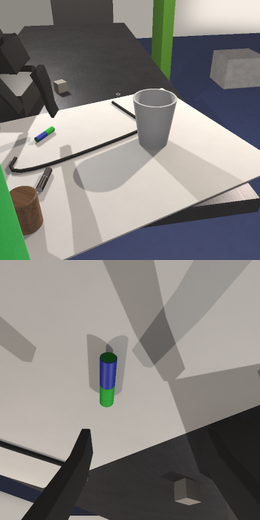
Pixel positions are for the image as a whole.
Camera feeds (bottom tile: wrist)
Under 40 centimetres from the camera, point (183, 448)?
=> Yep.
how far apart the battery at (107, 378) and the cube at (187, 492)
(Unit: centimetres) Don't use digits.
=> Twenty-one centimetres.
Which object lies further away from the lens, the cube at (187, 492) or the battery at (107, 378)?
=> The cube.
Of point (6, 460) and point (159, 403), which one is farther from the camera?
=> Point (6, 460).
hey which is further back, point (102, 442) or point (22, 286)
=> Point (102, 442).
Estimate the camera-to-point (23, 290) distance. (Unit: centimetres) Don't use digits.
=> Ten centimetres.
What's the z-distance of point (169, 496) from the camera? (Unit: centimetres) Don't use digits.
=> Thirty-four centimetres.
